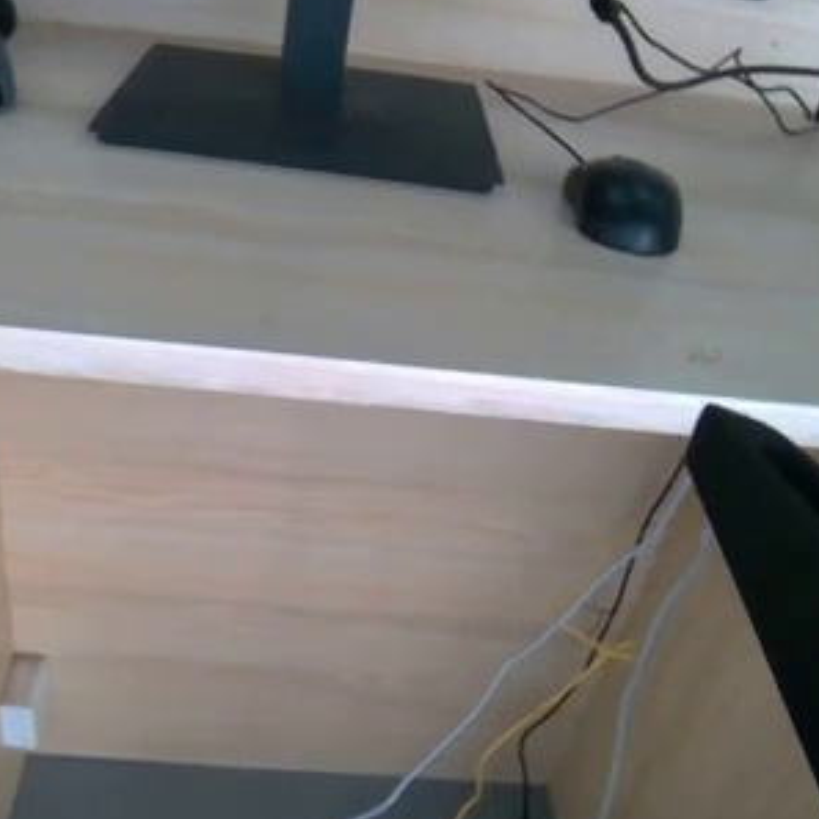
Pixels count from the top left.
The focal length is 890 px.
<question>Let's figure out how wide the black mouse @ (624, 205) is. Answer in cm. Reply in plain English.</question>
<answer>From the image, the width of the black mouse @ (624, 205) is estimated at 5.1 centimetres.</answer>
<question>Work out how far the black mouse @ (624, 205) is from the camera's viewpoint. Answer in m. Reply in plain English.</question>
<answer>From where the picture was taken, the black mouse @ (624, 205) is about 0.423 metres away.</answer>
